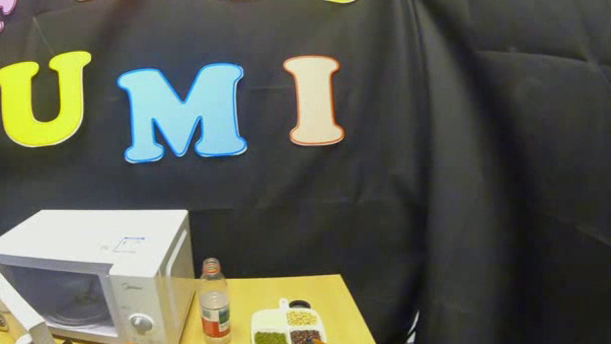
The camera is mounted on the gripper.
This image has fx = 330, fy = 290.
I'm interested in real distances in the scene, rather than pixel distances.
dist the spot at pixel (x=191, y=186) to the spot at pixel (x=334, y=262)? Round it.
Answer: 21 inches
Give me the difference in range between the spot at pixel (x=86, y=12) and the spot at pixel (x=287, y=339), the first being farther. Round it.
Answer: Around 4 inches deeper.
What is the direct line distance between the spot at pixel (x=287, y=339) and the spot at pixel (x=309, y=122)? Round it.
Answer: Estimated: 25 inches.
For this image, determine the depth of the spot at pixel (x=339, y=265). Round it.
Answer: Its depth is about 39 inches.
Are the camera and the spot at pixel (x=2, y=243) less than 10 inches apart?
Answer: No.
